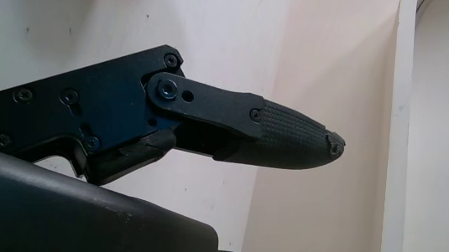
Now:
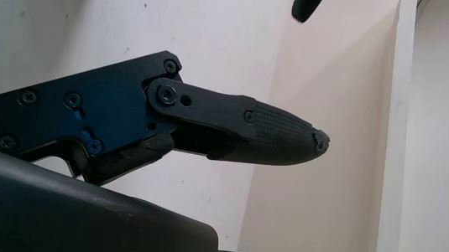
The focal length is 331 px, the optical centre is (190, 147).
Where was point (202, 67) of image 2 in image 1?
[204, 75]
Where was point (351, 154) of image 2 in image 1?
[353, 159]
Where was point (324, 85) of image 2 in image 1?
[325, 91]
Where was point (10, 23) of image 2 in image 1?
[15, 39]
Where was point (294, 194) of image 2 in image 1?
[297, 200]
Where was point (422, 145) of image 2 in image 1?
[425, 149]
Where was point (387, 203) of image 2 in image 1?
[390, 209]
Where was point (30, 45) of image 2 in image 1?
[35, 60]
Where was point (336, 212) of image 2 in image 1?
[339, 217]
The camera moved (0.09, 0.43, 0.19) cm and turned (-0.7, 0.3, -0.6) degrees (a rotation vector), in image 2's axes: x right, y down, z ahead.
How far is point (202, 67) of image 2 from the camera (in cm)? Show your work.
Match in image 1: (204, 75)
Lens distortion: small
Without the rotation = (204, 75) rotated by (0.7, -0.3, 0.6) degrees = (203, 71)
Disparity in y = 71 - 67 = 4 px, too small to triangulate
Depth by eye ≈ 40.6 cm
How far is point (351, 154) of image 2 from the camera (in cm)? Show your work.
Match in image 1: (353, 159)
Lens distortion: small
Without the rotation = (353, 159) rotated by (0.7, -0.3, 0.6) degrees = (351, 157)
Disparity in y = 157 - 154 = 3 px, too small to triangulate
Depth by eye ≈ 55.8 cm
